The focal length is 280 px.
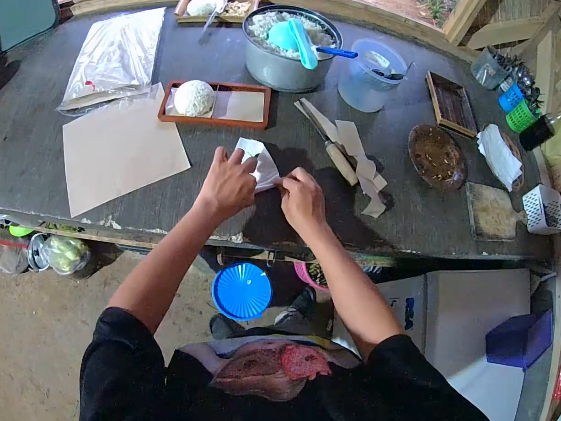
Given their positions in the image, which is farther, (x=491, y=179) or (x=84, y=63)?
(x=491, y=179)

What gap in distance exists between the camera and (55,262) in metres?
1.04

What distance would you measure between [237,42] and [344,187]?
0.52 meters

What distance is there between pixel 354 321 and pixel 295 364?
0.12 meters

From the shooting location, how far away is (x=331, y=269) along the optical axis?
0.46m

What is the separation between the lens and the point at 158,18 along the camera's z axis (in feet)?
2.26

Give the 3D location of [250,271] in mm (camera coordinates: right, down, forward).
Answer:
(-133, 273, 1241)

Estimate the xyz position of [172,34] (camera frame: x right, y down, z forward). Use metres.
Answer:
(-0.315, -0.533, 0.681)

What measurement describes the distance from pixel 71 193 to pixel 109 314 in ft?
1.20

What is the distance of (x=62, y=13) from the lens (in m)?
0.64

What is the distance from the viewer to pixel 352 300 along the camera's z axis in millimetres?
417

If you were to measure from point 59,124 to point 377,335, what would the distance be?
2.793ft

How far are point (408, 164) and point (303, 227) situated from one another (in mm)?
350

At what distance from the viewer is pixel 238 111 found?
1.988 feet

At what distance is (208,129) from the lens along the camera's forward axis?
59.1cm

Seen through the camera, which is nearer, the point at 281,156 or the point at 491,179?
the point at 281,156

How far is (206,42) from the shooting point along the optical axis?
69.1 centimetres

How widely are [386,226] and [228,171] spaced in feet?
1.17

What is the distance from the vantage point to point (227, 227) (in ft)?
1.72

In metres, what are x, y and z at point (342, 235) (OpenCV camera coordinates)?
(0.125, 0.051, 0.558)
